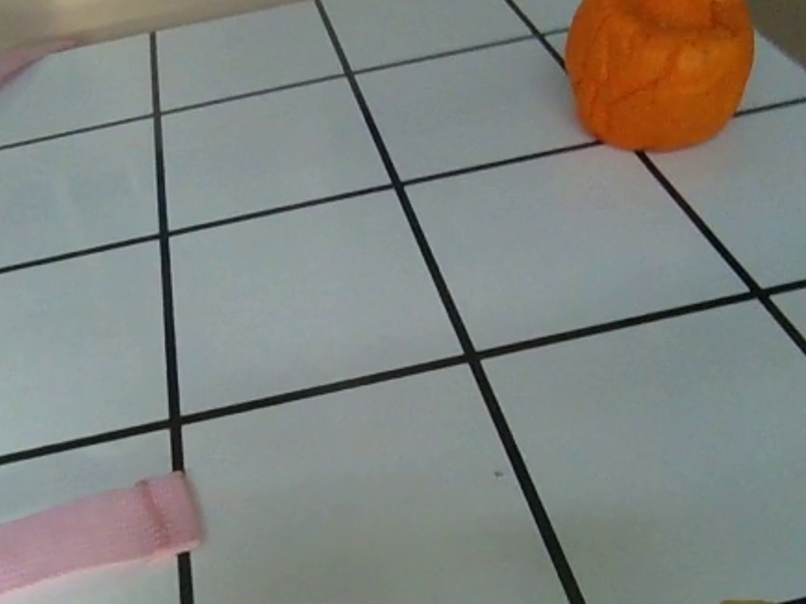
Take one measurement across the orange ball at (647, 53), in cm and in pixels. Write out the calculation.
True size ≈ 6.8 cm
Edges: (567, 53), (753, 53)
Size in pixels = 753 - 567 = 186 px
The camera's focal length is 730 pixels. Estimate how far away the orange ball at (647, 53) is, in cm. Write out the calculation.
Depth = focal length * true size / size in pixels = 730 * 6.8 / 186 = 26.7 cm
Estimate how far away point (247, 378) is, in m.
0.248
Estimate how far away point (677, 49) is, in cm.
26.4
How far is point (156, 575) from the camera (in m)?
0.205
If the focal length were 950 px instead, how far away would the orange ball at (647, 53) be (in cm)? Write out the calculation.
Depth = focal length * true size / size in pixels = 950 * 6.8 / 186 = 34.7 cm
